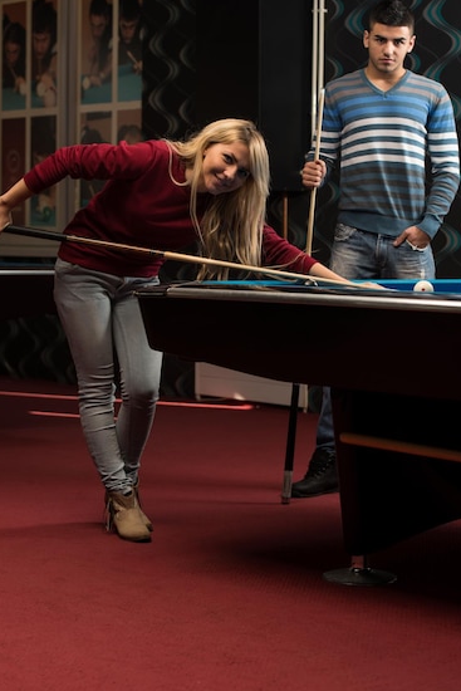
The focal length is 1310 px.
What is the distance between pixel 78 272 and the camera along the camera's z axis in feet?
10.9

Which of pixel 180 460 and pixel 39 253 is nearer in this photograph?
pixel 180 460

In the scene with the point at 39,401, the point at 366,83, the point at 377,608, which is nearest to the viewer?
the point at 377,608

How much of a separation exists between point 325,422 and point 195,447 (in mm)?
1123

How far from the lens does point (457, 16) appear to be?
5363 mm

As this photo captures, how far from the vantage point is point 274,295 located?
8.54ft

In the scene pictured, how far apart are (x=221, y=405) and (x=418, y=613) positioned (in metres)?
3.50

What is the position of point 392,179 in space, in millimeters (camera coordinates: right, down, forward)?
(499, -513, 4024)

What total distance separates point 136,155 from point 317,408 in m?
2.95

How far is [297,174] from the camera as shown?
19.2ft

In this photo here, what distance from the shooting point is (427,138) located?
4071mm

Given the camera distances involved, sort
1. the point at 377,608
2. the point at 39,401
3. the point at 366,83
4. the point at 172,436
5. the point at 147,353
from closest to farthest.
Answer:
the point at 377,608, the point at 147,353, the point at 366,83, the point at 172,436, the point at 39,401

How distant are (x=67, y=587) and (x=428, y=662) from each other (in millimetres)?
898

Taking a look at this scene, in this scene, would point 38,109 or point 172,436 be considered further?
point 38,109

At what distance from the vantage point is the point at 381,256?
3952 millimetres

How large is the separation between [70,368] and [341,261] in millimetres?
3349

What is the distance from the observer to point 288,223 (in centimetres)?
607

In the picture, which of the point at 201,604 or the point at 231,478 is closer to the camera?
the point at 201,604

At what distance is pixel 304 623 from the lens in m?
2.68

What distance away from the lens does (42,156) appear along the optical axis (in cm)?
725

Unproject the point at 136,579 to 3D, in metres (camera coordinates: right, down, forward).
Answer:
(-0.22, 0.54, 3.01)

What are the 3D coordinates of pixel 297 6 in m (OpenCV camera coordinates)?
(0.30, -1.51, 5.81)

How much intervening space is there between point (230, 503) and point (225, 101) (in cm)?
251
